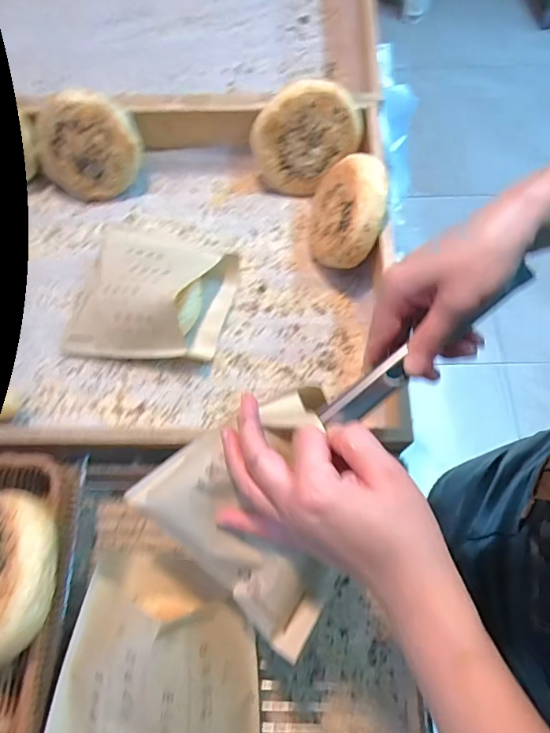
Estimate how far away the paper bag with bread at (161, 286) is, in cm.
51.9
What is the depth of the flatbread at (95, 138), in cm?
57.0
